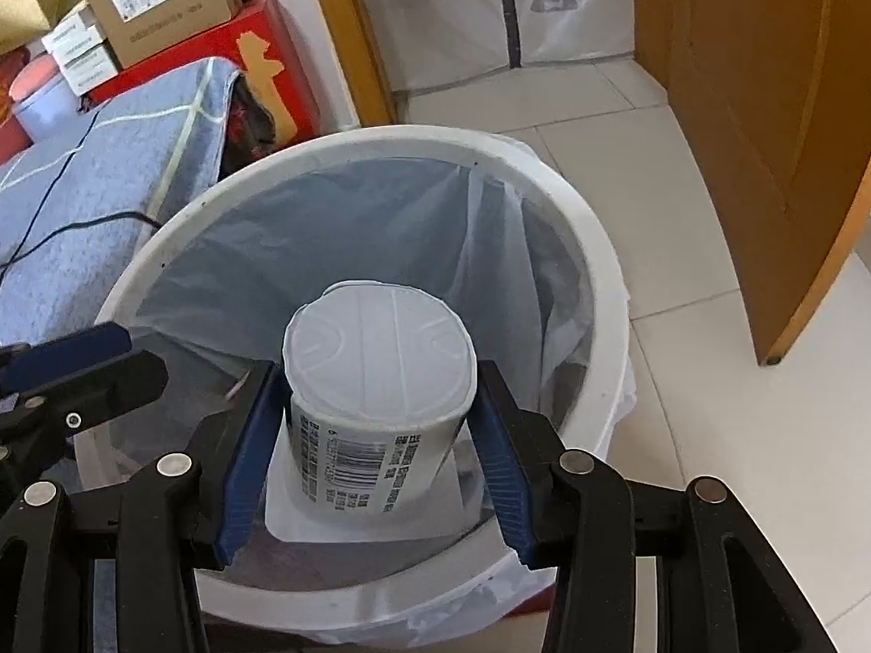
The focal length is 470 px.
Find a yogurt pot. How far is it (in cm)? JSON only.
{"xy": [380, 365], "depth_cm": 10.6}
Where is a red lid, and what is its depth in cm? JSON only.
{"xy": [44, 68], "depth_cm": 75.6}
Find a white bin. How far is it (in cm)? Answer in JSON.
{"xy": [465, 213], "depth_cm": 24.4}
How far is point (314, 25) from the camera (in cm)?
91.2
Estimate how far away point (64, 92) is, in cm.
78.1
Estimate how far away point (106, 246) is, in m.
0.267
